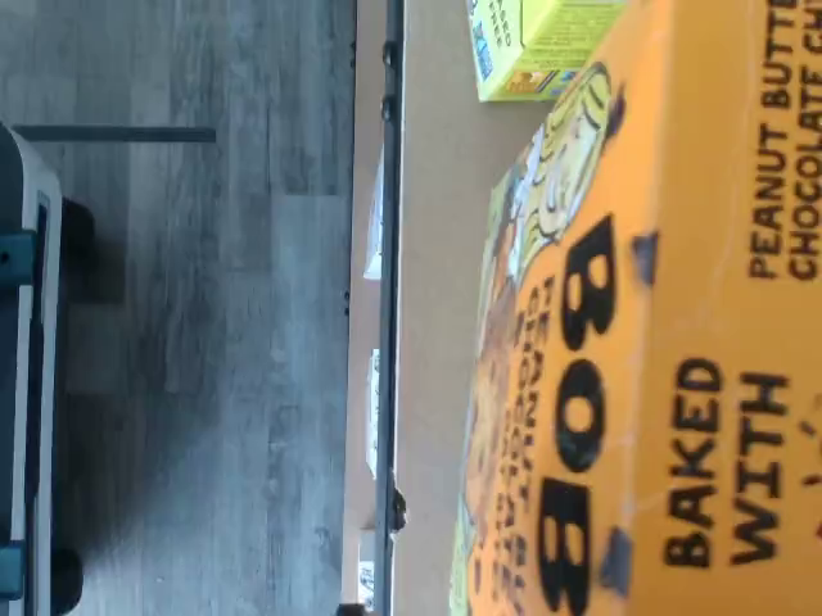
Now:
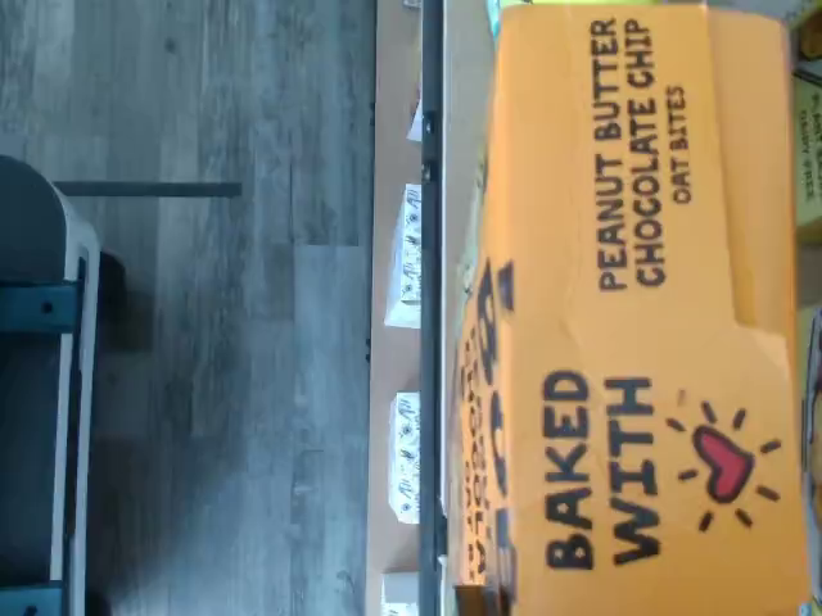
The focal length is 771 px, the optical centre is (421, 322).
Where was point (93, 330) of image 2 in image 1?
[55, 281]
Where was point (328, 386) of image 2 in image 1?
[306, 342]
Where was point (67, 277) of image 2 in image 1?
[25, 226]
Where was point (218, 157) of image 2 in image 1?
[192, 100]
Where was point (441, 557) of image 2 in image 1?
[392, 534]
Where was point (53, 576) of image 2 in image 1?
[14, 536]
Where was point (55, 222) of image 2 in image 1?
[11, 168]
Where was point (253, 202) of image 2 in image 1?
[228, 148]
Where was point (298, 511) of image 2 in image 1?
[275, 467]
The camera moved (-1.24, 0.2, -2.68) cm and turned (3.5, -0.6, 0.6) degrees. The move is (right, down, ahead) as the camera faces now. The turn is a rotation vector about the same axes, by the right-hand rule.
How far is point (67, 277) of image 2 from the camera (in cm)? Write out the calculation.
Same point in image 1: (25, 226)
Lens distortion: small
With the camera's turn undone = (25, 226) rotated by (-3.5, 0.6, -0.6) degrees = (37, 278)
Shift in x = 37 - 67 = -30 px
Pixels from centre = 37 - 421 = -384 px
Depth = (focal length * move right - pixels from centre * move ahead) / shift = (771 * (-1.24) - (-384) * (-2.68)) / (-30) = (-956.04 - 1029.12) / (-30) = -1985.16 / (-30) = 66.2 cm
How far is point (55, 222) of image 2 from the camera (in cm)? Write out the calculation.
Same point in image 1: (11, 168)
Lens distortion: small
With the camera's turn undone = (11, 168) rotated by (-3.5, 0.6, -0.6) degrees = (24, 221)
Shift in x = 24 - 55 = -31 px
Pixels from centre = 24 - 421 = -397 px
Depth = (focal length * move right - pixels from centre * move ahead) / shift = (771 * (-1.24) - (-397) * (-2.68)) / (-31) = (-956.04 - 1063.96) / (-31) = -2020 / (-31) = 65.2 cm
